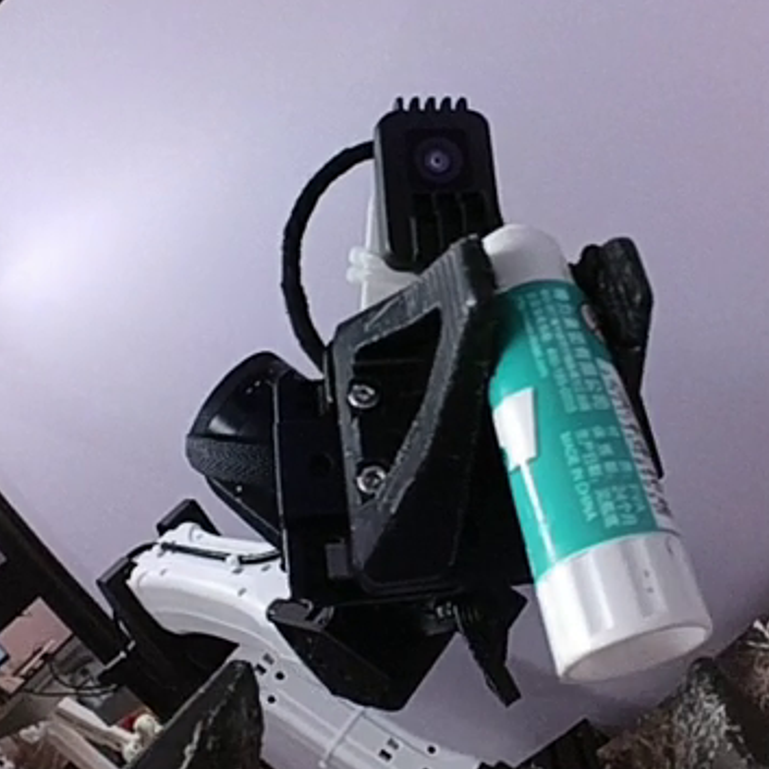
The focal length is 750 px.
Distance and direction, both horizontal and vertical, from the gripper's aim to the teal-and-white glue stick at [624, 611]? Right 2.1 cm and up 1.3 cm.
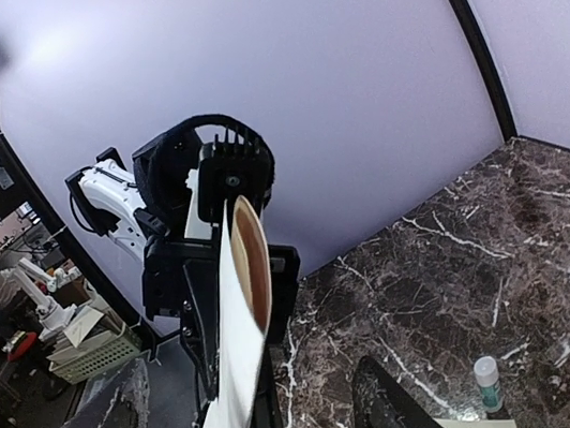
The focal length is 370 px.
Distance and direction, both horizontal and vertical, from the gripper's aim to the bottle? Right 22.5 cm and down 18.6 cm.
